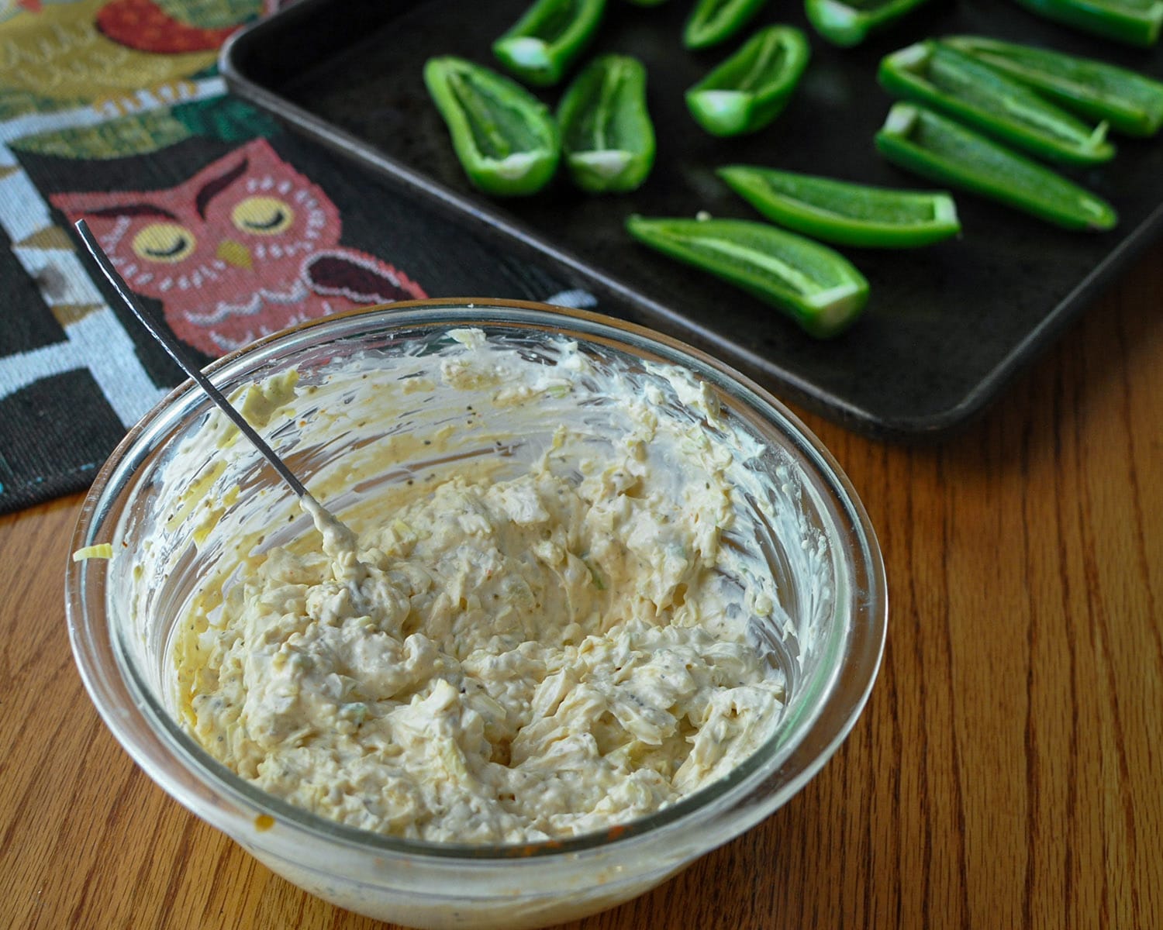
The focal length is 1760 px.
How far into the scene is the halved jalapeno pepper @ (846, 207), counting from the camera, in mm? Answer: 580 mm
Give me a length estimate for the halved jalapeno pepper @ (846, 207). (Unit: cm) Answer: 8.0 cm
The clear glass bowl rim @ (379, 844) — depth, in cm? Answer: 35.8 cm
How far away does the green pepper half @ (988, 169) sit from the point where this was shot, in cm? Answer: 59.7 cm
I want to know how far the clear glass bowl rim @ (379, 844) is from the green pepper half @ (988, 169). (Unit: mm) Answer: 348 mm
